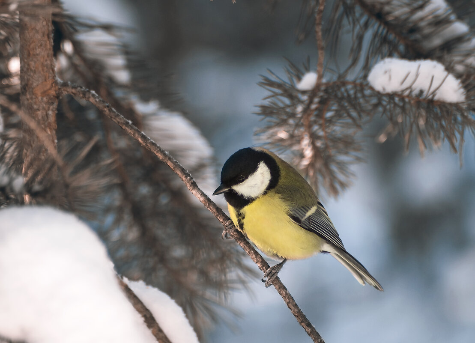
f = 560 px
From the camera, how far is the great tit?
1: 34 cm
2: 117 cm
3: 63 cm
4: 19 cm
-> 1
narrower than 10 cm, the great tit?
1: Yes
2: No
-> 1
